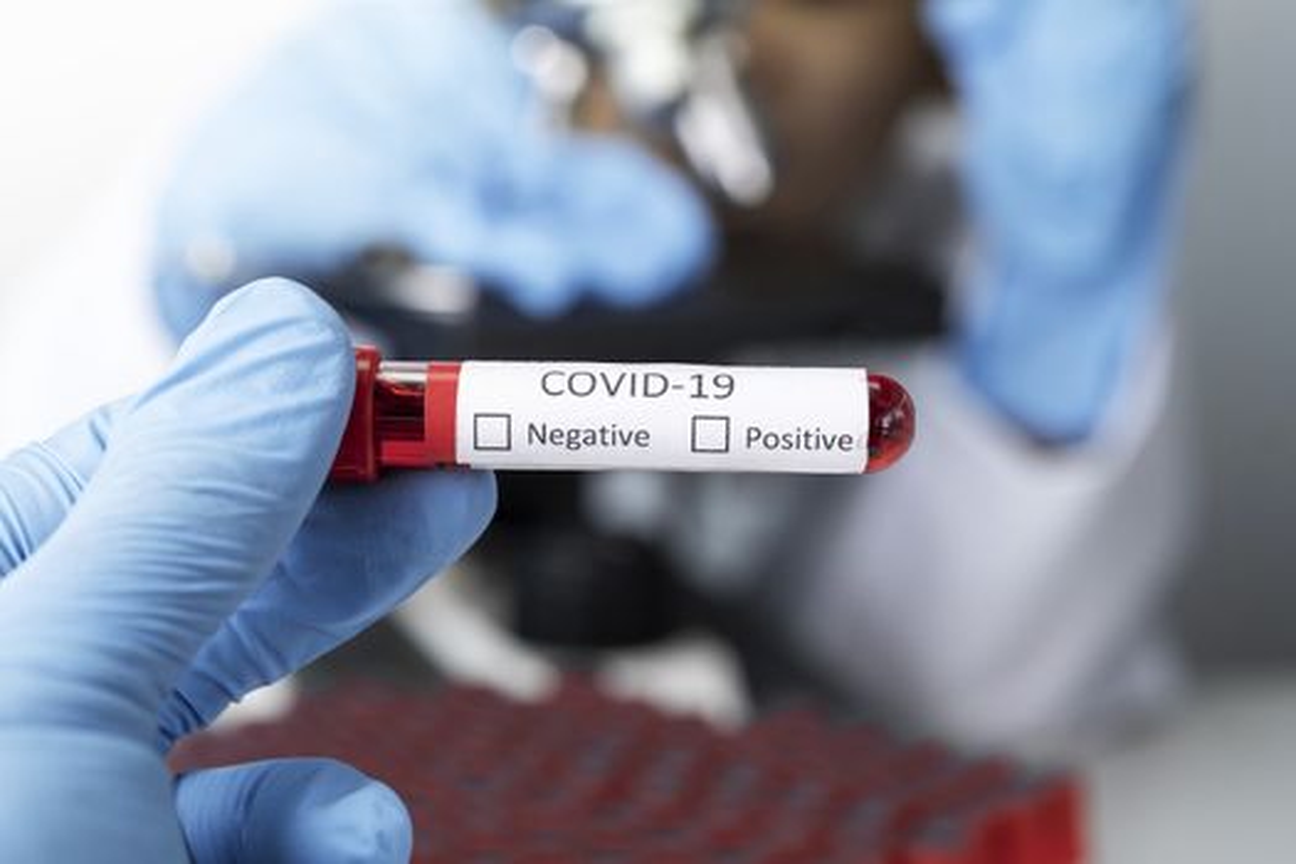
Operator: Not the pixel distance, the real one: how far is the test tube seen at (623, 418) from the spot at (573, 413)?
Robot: 0.006m
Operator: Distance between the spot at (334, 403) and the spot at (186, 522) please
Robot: 0.024m
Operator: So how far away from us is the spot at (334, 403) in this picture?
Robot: 0.339m
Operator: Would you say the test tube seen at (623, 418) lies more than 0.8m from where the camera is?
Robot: No
